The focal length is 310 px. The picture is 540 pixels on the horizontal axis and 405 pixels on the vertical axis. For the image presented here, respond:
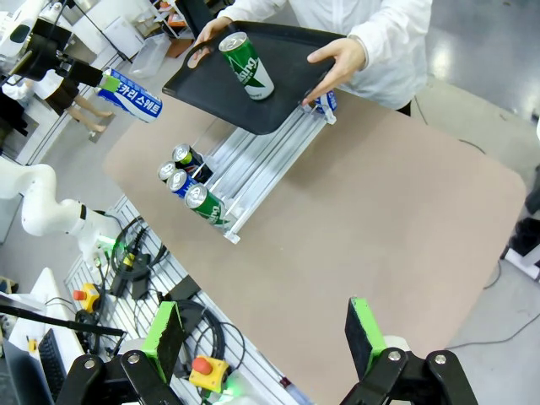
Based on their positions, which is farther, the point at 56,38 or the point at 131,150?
the point at 131,150

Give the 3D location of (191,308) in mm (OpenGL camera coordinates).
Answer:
(-220, -271, -801)

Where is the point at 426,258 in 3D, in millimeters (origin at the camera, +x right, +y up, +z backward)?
(285, -88, -507)

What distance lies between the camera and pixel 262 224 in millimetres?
665

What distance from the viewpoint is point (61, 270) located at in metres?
2.345

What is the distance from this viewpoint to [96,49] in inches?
131.85

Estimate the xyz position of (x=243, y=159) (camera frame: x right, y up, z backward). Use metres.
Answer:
(-0.068, 0.127, -0.758)

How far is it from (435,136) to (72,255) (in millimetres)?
2842

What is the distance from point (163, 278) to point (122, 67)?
3903mm

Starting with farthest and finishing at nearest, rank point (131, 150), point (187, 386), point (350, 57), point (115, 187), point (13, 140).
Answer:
point (13, 140) → point (115, 187) → point (131, 150) → point (187, 386) → point (350, 57)

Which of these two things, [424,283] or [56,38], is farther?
[424,283]

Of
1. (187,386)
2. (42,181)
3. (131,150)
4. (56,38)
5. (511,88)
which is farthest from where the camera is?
(511,88)

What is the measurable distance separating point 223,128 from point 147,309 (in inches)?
23.32

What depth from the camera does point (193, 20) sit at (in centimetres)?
223.8

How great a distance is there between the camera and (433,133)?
0.596m

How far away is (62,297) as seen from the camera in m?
1.024

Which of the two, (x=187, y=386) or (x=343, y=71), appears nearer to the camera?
(x=343, y=71)

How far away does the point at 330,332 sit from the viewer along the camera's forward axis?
0.519 metres

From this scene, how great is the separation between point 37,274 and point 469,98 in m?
4.049

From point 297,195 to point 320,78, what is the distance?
25.4cm

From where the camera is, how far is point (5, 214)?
3160 millimetres

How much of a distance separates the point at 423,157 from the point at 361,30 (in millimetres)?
288

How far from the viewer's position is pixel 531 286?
1058 millimetres
